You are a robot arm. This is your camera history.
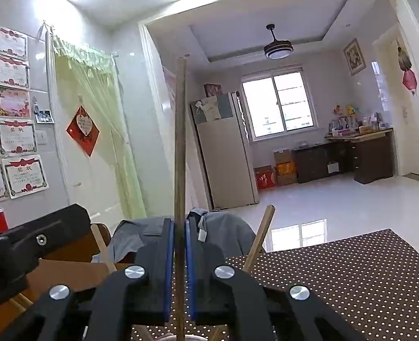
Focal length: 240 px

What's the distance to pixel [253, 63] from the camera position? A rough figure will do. 461 cm
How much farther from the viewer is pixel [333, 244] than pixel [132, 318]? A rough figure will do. 43 cm
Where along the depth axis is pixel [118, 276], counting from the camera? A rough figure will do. 7 cm
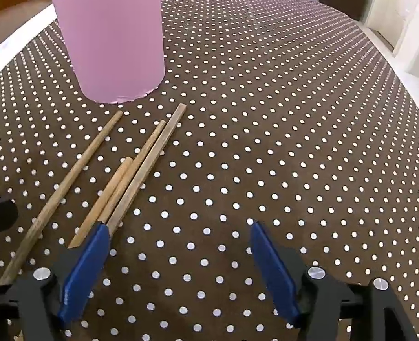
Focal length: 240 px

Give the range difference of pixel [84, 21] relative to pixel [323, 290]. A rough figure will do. 6 cm
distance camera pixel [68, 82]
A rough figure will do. 20 cm
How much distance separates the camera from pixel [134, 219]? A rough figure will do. 13 cm
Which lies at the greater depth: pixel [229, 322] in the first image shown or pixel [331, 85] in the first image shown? pixel [331, 85] in the first image shown
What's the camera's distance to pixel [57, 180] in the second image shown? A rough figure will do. 14 cm
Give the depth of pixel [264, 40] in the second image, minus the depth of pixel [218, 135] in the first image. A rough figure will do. -336 cm
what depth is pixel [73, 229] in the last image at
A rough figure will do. 13 cm
